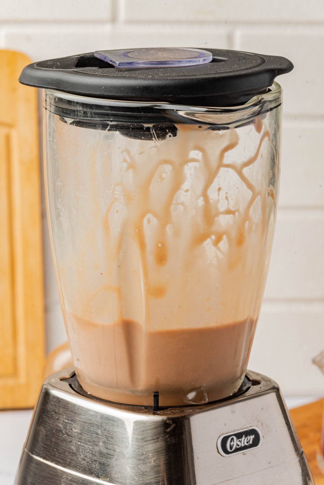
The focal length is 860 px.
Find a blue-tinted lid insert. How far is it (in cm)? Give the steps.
Position in the image: (155, 57)
Endpoints: (96, 57), (212, 57)
Size in pixels = 212 − 96 = 116 px
Physical size ≈ 7.0 cm
Depth = focal length × physical size / size in pixels = 860 × 7.0 / 116 = 51.9 cm
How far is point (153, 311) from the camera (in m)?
0.523
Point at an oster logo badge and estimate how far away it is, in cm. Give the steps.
Position in the image: (239, 441)
Endpoints: (217, 448), (262, 435)
Size in pixels = √((262 − 217)² + (448 − 435)²) = 47 px
Physical size ≈ 2.8 cm
Depth = focal length × physical size / size in pixels = 860 × 2.8 / 47 = 51.2 cm
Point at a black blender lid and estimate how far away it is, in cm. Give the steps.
Position in the image: (161, 74)
Endpoints: (21, 74), (289, 71)
Size in pixels = √((289 − 21)² + (74 − 71)²) = 268 px
Physical size ≈ 15.0 cm
Depth = focal length × physical size / size in pixels = 860 × 15.0 / 268 = 48.1 cm
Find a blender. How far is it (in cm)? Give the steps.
Position in the image: (161, 268)
Endpoints: (161, 51), (161, 482)
Size in pixels = 482 − 51 = 431 px
Physical size ≈ 26.1 cm
Depth = focal length × physical size / size in pixels = 860 × 26.1 / 431 = 52.1 cm
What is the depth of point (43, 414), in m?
0.541
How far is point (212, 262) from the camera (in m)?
0.523
